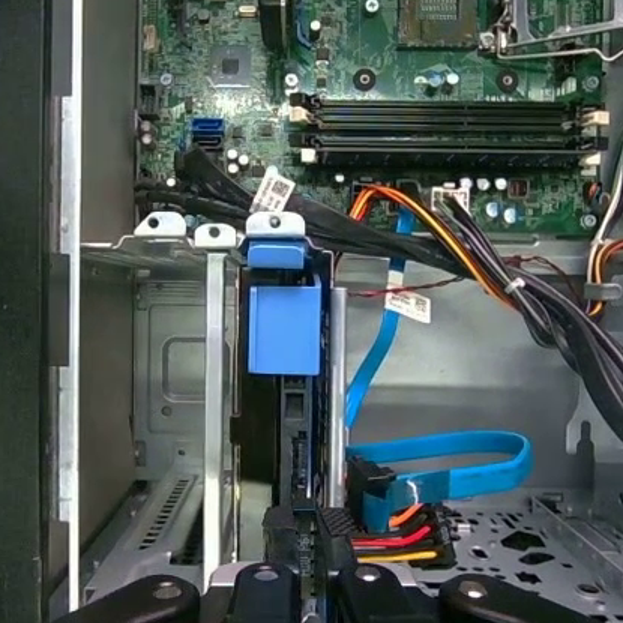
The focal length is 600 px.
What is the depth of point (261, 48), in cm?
31.7
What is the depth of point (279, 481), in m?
0.183
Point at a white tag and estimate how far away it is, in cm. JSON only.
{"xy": [410, 305], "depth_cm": 27.2}
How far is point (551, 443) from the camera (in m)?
0.332
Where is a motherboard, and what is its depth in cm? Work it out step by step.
Pixel: (343, 65)
Opposite edges: (140, 87), (602, 87)
Span in the image = 602 − 140 = 462 px
Actual span ≈ 24.4 cm
Distance from the camera = focal length × actual span ÷ span in the image = 600 × 24.4 ÷ 462 = 31.7 cm
